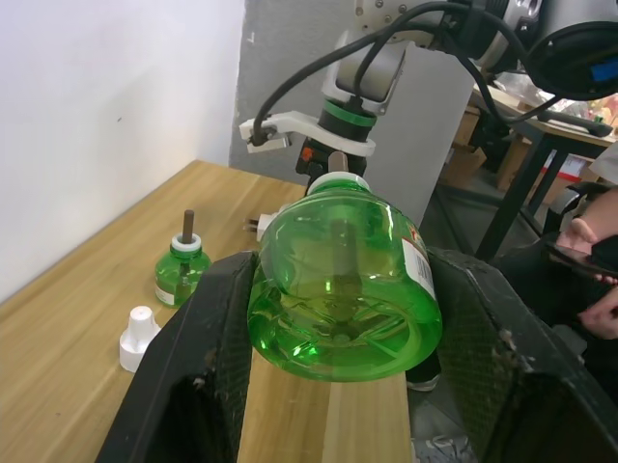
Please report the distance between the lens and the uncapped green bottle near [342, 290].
0.076 metres, roughly.

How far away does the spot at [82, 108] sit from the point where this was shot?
I'd say 0.282 metres.

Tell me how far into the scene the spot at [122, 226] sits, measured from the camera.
That's 0.355 metres.

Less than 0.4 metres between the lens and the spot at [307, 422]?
yes

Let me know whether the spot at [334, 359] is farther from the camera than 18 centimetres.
no

